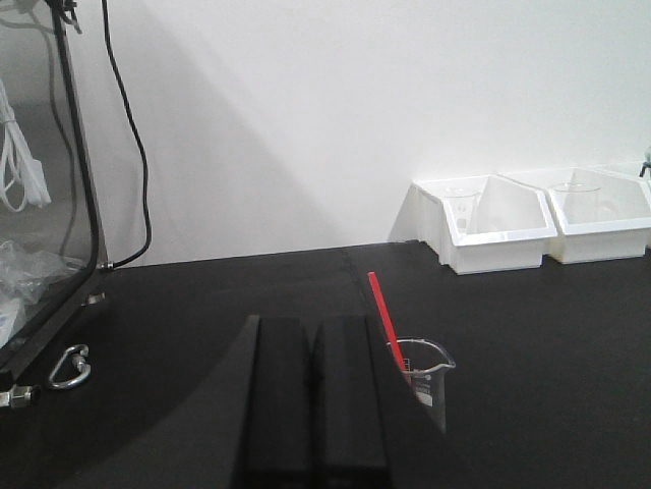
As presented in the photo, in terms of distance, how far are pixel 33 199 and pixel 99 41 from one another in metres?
0.360

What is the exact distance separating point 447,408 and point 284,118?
1.954 feet

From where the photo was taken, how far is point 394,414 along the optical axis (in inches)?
3.17

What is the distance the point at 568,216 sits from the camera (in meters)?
0.802

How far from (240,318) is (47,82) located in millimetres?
414

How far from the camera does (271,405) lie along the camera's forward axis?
0.279 ft

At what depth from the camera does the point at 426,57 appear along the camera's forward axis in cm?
89.4

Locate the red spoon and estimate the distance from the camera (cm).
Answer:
[381, 306], 44.6 cm

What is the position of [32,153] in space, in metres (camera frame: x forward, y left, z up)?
(0.642, 0.358, 0.087)

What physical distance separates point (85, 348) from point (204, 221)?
363mm

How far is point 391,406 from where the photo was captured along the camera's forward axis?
8.2 centimetres

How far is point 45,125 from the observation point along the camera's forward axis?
2.223 ft

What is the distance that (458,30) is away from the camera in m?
0.886

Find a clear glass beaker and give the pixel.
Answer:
[426,372]

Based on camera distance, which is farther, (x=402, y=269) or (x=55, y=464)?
(x=402, y=269)

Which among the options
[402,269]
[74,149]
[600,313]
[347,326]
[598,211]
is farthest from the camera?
[598,211]

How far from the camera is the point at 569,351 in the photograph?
0.527 metres

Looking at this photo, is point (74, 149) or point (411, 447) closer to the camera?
point (411, 447)

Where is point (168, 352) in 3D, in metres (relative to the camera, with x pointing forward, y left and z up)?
(0.595, 0.172, -0.155)
